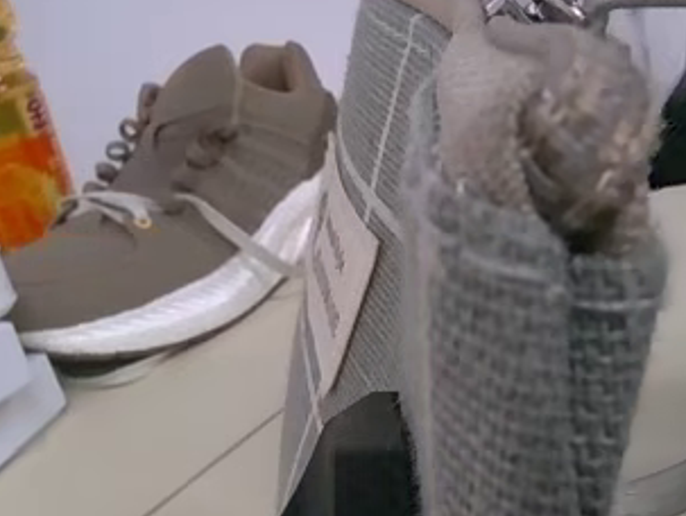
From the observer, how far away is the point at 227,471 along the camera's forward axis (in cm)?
29.9

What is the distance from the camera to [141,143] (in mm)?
462

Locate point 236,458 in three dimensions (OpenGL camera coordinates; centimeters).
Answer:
(-3.7, -7.0, -30.7)

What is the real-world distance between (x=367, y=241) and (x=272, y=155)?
13.66 inches

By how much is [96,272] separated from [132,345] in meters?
0.038

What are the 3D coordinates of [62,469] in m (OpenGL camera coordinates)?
(-0.106, -0.080, -0.330)

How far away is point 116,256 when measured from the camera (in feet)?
1.336

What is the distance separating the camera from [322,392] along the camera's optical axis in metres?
0.131

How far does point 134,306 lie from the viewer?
1.294 feet

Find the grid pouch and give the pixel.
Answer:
(517, 388)

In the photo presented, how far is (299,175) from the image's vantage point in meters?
0.483

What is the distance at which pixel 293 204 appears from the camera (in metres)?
0.474

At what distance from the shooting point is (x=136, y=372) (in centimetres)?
39.4
